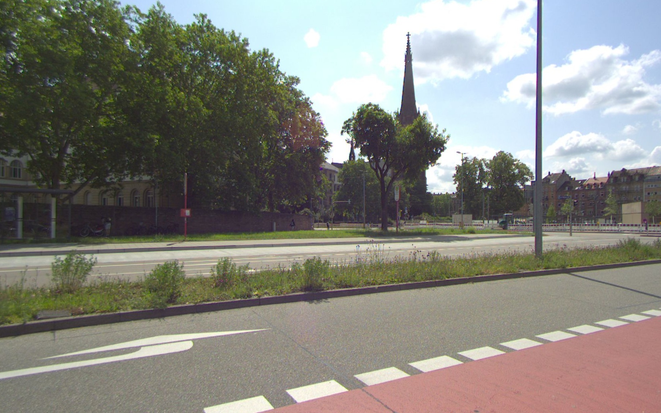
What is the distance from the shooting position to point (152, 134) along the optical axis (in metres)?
25.4

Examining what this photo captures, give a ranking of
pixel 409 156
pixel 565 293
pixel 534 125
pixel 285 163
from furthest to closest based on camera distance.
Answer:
pixel 285 163 > pixel 409 156 > pixel 534 125 > pixel 565 293

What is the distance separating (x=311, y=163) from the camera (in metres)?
47.1

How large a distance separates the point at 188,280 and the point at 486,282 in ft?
20.2

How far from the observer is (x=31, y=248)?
50.5ft

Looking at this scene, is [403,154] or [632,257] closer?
[632,257]

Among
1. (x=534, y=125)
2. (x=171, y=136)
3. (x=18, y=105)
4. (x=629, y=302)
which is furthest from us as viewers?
(x=171, y=136)

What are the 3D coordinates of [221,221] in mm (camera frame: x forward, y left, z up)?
(40115, 11244, -1418)

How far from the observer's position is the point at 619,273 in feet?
34.0

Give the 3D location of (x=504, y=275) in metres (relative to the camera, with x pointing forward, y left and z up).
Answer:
(9.48, -4.13, -1.59)

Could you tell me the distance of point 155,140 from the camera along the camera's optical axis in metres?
26.0

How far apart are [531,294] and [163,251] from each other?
1429 cm

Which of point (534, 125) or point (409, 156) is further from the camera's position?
point (409, 156)

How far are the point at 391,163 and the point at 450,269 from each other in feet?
84.7

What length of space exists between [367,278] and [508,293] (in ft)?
8.69

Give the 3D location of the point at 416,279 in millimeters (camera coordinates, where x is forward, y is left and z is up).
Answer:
(8153, -1763, -1448)

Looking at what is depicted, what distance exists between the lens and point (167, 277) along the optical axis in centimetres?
605

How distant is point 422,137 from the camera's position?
33.5 m

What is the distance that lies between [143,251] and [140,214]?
1737 centimetres

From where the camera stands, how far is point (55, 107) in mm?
22171

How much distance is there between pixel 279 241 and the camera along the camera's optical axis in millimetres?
21043

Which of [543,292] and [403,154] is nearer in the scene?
[543,292]

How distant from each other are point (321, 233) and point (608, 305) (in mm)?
19758
